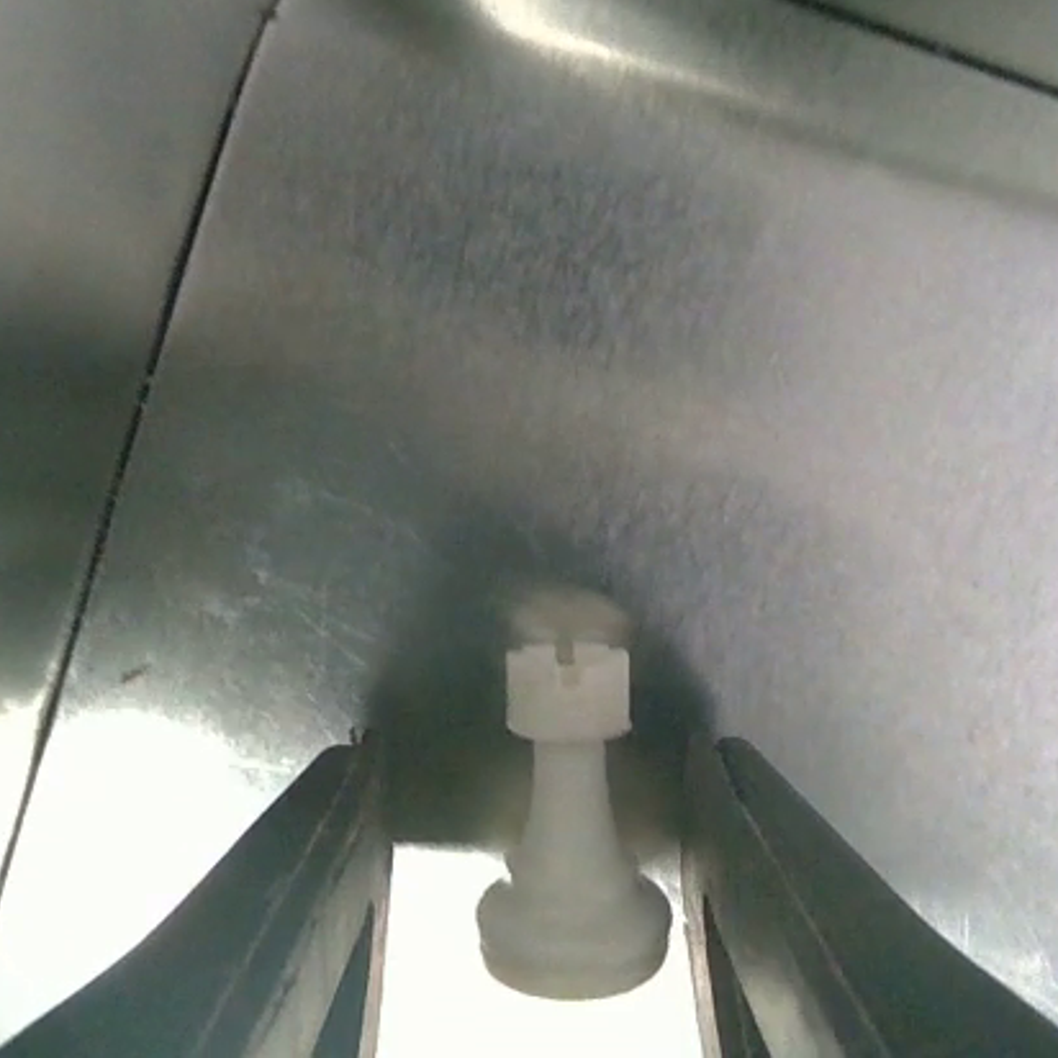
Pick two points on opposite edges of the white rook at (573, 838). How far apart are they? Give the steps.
Actual size: about 3.4 cm
Edge pixels: (573, 589), (573, 1000)
Apparent size = 1000 - 589 = 411 px
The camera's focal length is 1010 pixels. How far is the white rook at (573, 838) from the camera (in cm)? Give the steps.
Depth = focal length * actual size / apparent size = 1010 * 3.4 / 411 = 8.4 cm
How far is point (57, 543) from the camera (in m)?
0.087
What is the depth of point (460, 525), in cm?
9.4
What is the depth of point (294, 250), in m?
0.091
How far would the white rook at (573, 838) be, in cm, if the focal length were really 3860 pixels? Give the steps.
Depth = focal length * actual size / apparent size = 3860 * 3.4 / 411 = 31.9 cm
